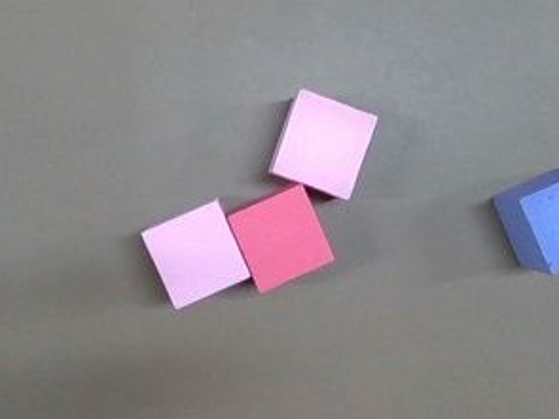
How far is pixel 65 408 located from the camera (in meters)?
0.58

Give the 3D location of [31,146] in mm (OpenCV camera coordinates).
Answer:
(-194, -49, 568)

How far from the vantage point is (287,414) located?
58.8 centimetres

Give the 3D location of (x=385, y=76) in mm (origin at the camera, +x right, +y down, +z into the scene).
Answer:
(83, -104, 581)

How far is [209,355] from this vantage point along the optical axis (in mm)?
582

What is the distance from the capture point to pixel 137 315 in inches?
22.75

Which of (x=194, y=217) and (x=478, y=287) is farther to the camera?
(x=478, y=287)

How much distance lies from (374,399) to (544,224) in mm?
193

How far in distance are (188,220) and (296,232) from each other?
0.251 ft

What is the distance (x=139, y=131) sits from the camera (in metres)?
0.57

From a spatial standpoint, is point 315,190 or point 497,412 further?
point 497,412

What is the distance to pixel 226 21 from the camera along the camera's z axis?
572 millimetres

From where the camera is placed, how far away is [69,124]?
0.57 m

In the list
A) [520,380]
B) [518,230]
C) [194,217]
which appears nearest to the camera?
[194,217]

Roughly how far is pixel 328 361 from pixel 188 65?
25.9 cm

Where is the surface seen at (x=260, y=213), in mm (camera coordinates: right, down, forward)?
(-14, 3, 519)

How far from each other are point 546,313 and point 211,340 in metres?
0.27

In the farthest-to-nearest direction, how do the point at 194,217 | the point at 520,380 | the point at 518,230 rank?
the point at 520,380
the point at 518,230
the point at 194,217

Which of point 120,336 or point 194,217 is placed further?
point 120,336

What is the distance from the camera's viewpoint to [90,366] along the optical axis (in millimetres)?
577

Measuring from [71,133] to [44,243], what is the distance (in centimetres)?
8.9

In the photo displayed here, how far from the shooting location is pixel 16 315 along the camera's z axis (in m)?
0.57

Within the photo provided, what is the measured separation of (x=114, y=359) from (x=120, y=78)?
22.1cm
